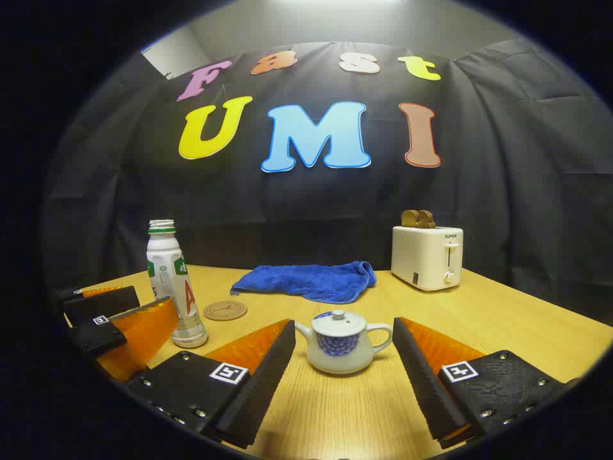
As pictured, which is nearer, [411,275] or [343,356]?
[343,356]

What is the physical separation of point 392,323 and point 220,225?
0.624 metres

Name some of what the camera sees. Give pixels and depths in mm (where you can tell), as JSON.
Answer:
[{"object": "pale wooden table", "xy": [504, 332]}, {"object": "blue towel", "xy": [312, 280], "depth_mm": 483}, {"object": "toaster", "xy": [427, 257], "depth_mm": 384}, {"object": "water bottle", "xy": [174, 291]}, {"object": "teapot", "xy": [343, 348], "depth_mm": 172}, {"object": "coaster", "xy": [226, 310], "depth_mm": 352}]

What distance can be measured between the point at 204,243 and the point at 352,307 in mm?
587

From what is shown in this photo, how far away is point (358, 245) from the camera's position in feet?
2.110

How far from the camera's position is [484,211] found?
1.722 ft

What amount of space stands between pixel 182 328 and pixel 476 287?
0.604 meters

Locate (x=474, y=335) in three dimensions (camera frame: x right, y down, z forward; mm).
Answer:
(236, 177, 180)

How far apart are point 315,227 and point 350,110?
512 millimetres

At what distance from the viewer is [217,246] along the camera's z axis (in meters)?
0.689

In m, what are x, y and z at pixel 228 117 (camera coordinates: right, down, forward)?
(-0.324, -0.492, 0.645)

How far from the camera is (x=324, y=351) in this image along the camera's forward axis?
0.181m

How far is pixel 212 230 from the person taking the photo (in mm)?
682

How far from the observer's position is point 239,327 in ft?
0.969

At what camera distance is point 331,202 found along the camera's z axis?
25.14 inches

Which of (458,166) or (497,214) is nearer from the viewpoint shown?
(497,214)

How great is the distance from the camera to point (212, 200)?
668mm

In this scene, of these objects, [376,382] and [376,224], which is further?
[376,224]
